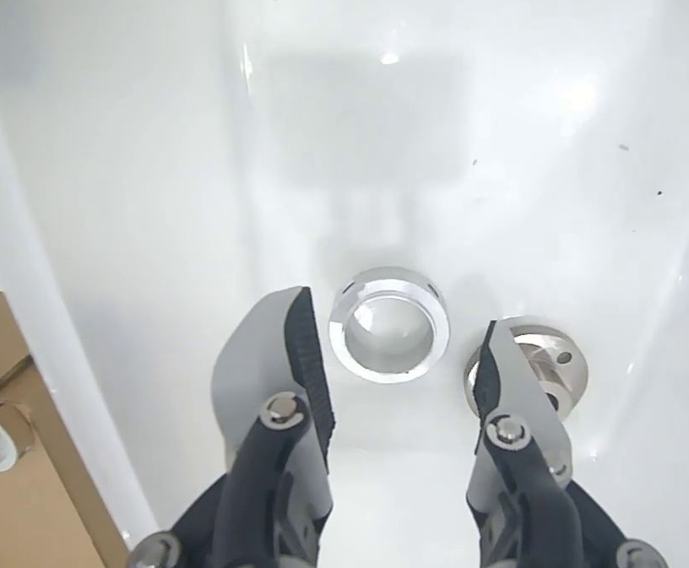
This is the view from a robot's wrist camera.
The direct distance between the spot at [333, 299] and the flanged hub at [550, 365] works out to 10 cm.
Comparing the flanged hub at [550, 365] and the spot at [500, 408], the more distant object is the flanged hub at [550, 365].
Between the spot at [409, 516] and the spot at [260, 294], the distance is 16 cm.
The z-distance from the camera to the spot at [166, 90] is 15 cm.
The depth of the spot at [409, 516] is 23 cm.
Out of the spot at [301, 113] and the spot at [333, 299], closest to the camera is the spot at [301, 113].
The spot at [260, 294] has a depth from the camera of 18 cm.
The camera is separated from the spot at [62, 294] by 19 cm.
